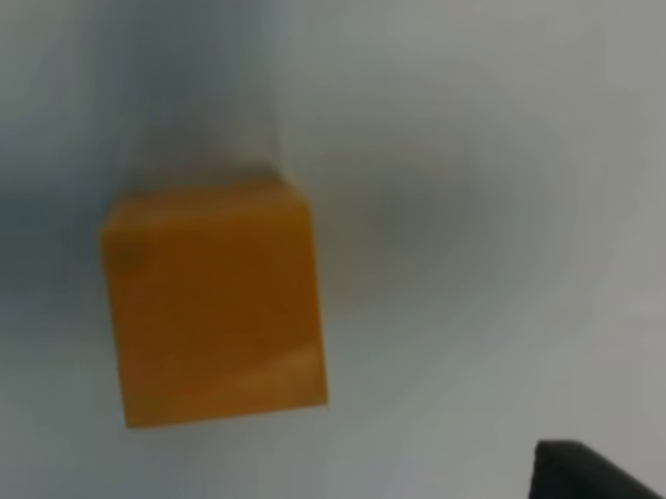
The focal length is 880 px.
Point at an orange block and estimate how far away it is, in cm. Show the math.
Position in the image: (209, 266)
Edge pixels: (112, 314), (315, 288)
Size in pixels = sqrt((315 - 112)^2 + (314 - 288)^2) = 205 px
True size: about 3.8 cm
Distance from the camera = focal length * true size / size in pixels = 880 * 3.8 / 205 = 16.3 cm
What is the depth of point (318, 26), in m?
0.192
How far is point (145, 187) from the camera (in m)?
0.197
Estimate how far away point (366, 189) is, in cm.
20.0
